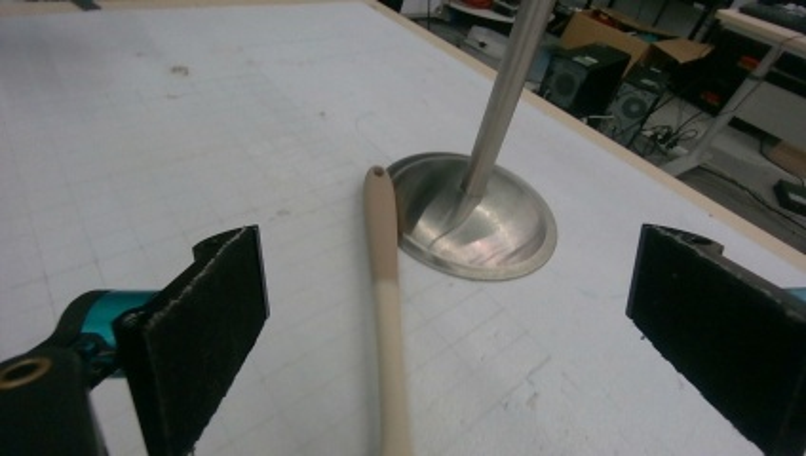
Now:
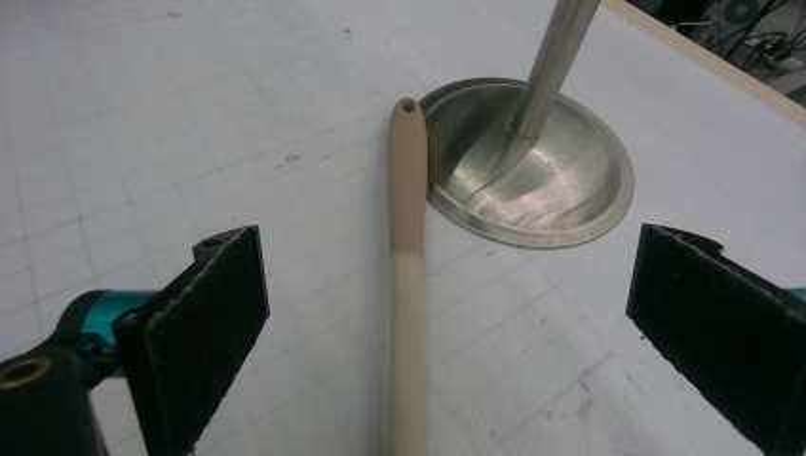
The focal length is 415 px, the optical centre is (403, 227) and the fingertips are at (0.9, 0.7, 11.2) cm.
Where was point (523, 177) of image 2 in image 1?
[473, 227]
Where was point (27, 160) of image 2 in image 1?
[43, 212]
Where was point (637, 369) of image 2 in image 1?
[570, 369]
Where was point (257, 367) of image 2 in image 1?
[263, 377]
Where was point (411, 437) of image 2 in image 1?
[399, 421]
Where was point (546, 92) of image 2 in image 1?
[486, 161]
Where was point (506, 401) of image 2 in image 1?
[471, 396]
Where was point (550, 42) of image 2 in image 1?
[486, 125]
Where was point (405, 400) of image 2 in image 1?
[393, 393]
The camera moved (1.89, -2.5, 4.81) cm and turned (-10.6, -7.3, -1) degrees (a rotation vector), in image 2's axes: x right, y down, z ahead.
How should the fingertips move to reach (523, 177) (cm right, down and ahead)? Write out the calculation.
In image 1: (473, 227)
Lens distortion: small
Without the rotation = (473, 227) rotated by (10.6, 7.3, 1) degrees = (531, 150)
Shift in y = 150 - 177 = -27 px
Pixels from centre = 150 - 227 = -77 px
Depth = (focal length × move down - pixels from centre × move ahead) / shift = (415 × (-2.5) - (-77) × 4.81) / (-27) = (-1037.5 - (-370.37)) / (-27) = -667.13 / (-27) = 24.7 cm
Right of the camera = (x - centre x) × depth / focal length = (523 - 403) × 24.7 / 415 = 7.1 cm
Down from the camera = (y - centre y) × depth / focal length = (177 - 227) × 24.7 / 415 = -3.0 cm
Offset = (right, down, depth) - fingertips = (7.1, -3.0, 24.7) - (0.9, 0.7, 11.2) = (6.2, -3.7, 13.5) cm
Between the fingers? no
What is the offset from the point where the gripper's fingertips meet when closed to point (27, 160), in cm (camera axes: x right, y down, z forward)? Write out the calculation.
In image 1: (43, 212)
Lens distortion: small
Without the rotation = (43, 212) rotated by (10.6, 7.3, 1) degrees = (121, 133)
Shift in x = 121 - 27 = 94 px
Pixels from centre = 121 - 403 = -282 px
Depth = (focal length × move right - pixels from centre × move ahead) / shift = (415 × 1.89 - (-282) × 4.81) / 94 = (784.35 - (-1356.42)) / 94 = 2140.77 / 94 = 22.8 cm
Right of the camera ≈ -20.9 cm
Down from the camera ≈ -3.7 cm
Offset = (right, down, depth) - fingertips = (-20.9, -3.7, 22.8) - (0.9, 0.7, 11.2) = (-21.8, -4.4, 11.6) cm
Between the fingers? no
